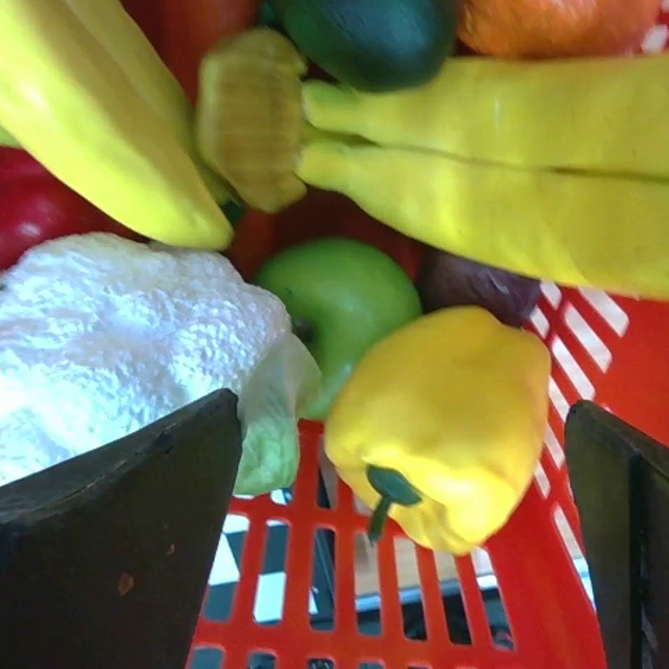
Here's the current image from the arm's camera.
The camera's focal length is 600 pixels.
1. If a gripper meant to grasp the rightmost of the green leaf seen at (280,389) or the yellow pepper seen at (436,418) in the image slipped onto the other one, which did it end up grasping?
the green leaf
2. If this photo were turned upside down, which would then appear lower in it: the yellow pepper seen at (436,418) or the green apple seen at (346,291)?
the green apple
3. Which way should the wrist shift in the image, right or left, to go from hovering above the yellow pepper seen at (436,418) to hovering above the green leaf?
left
